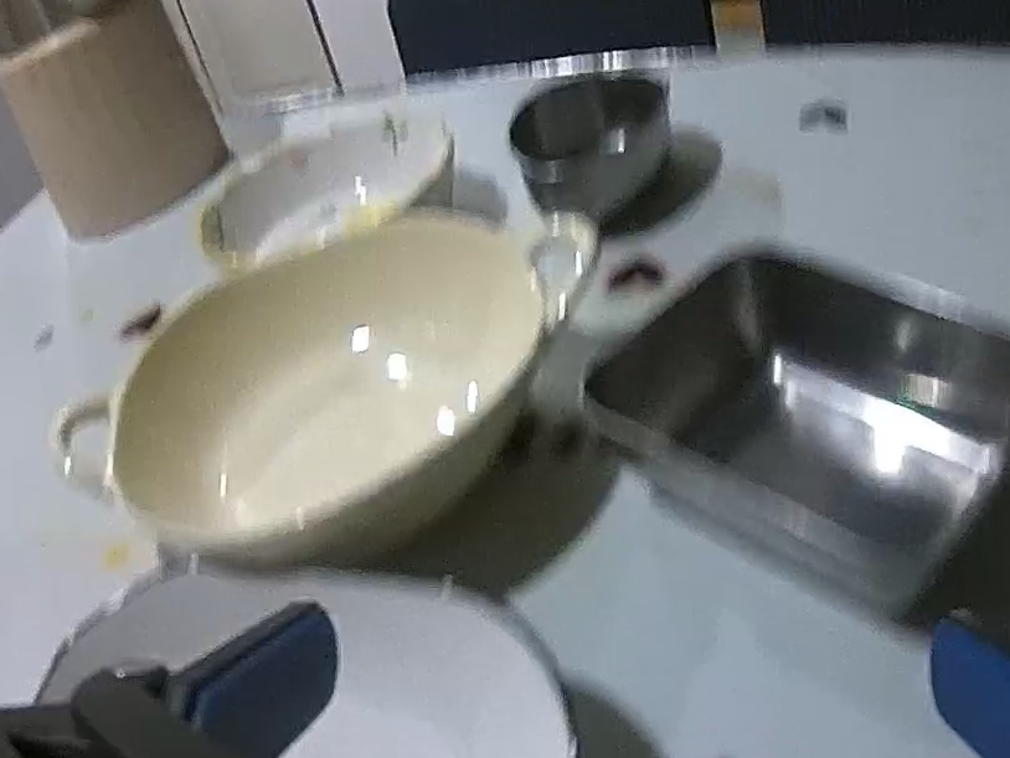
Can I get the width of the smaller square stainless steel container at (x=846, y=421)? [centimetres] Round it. approximately 13 cm
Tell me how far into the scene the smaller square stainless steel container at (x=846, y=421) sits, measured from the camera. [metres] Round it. approximately 0.33 m
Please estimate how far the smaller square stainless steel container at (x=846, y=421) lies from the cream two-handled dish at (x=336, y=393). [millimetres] approximately 220 mm
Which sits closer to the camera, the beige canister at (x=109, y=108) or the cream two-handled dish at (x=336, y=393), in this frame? the cream two-handled dish
